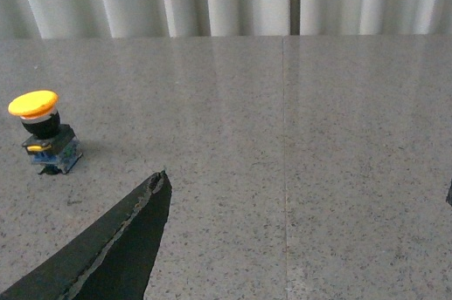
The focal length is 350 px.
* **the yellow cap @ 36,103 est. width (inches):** 1.4
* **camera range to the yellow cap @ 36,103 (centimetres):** 30.4
